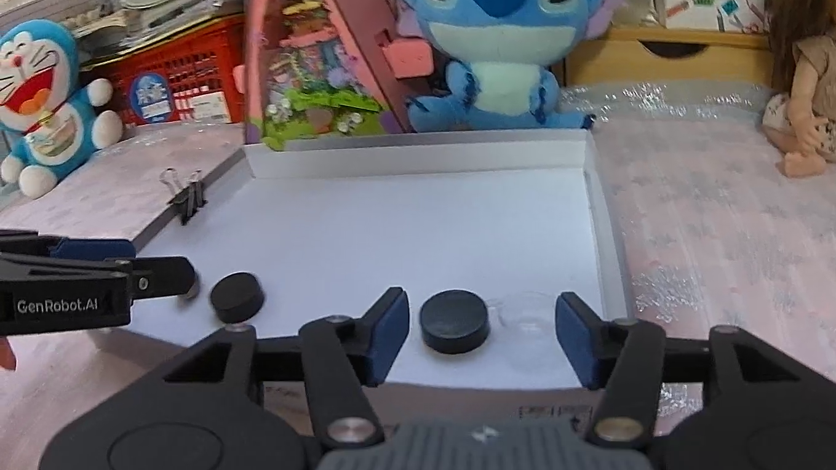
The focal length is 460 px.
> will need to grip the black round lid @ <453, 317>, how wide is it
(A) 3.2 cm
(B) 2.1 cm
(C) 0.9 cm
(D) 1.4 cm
(A) 3.2 cm
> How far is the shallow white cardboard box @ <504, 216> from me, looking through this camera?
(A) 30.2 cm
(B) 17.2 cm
(A) 30.2 cm
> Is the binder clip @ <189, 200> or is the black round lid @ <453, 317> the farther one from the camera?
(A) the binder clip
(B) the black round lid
(A) the binder clip
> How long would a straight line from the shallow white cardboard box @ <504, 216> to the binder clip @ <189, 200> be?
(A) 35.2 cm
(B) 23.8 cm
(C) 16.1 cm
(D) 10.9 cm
(B) 23.8 cm
